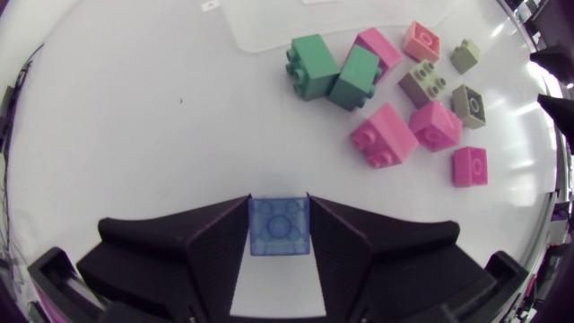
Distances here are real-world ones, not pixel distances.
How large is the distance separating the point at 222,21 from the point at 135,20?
0.410 feet

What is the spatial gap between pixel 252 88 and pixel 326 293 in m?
0.130

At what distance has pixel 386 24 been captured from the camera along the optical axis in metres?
0.153

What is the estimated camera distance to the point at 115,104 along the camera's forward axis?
0.139m

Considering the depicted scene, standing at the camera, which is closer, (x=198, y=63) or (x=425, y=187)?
(x=425, y=187)

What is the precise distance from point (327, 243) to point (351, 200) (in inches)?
2.46

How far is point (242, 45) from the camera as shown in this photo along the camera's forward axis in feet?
0.480

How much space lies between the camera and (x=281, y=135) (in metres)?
0.132

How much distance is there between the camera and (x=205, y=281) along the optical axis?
4.5 centimetres

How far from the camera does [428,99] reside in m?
0.119

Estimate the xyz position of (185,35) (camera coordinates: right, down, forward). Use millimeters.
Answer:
(-85, -100, 151)

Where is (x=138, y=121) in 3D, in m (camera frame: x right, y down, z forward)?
(-0.112, -0.020, 0.135)

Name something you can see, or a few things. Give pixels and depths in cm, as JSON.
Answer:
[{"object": "blue brick", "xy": [279, 227], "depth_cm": 9.2}]

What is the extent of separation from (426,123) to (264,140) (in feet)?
0.359

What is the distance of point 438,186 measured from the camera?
0.404 feet

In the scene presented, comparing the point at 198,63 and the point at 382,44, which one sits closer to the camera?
the point at 382,44

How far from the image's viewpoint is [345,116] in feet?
0.440

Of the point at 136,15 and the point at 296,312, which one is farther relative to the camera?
the point at 136,15
